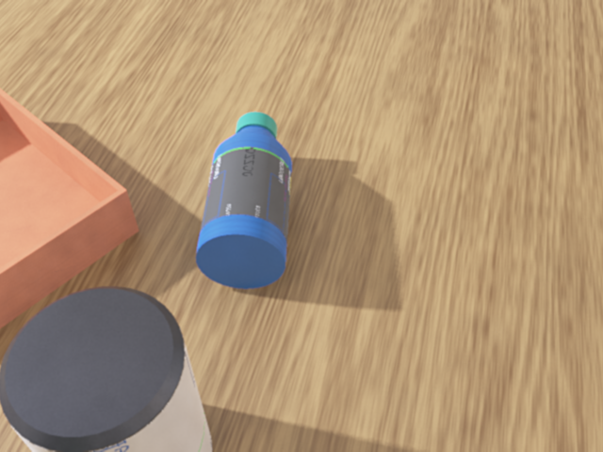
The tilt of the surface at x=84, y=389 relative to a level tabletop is 0 deg.
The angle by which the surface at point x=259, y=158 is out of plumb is 73 deg.
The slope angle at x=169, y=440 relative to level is 90 deg.
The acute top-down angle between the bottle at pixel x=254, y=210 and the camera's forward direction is 2 deg.
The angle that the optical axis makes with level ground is 49 deg.
